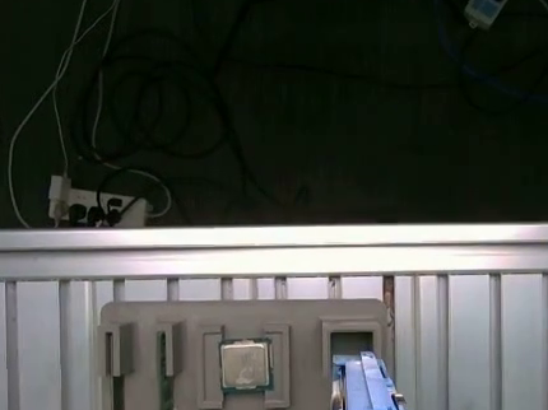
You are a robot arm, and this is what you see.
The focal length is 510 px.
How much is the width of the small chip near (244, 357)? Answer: 3.3 cm
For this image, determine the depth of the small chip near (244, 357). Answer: 35.6 cm
